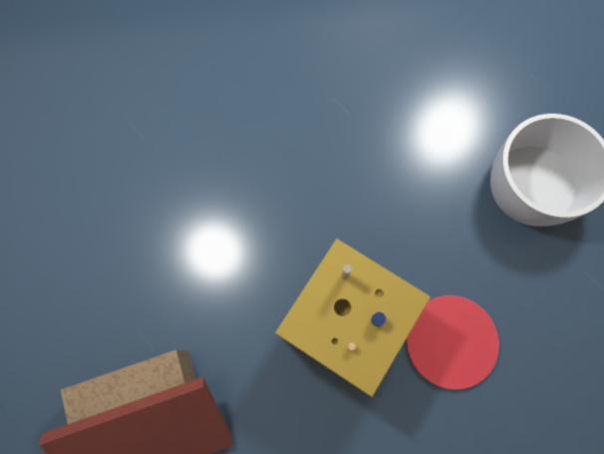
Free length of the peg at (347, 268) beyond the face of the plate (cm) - 3.1cm
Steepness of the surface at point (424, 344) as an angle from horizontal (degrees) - 0 deg
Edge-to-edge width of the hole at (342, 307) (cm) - 1.4cm
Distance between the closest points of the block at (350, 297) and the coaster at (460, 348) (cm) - 0.4cm
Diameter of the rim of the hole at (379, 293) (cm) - 0.7cm
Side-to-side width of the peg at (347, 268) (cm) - 0.6cm
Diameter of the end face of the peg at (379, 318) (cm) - 1.1cm
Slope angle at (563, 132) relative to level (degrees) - 87 deg
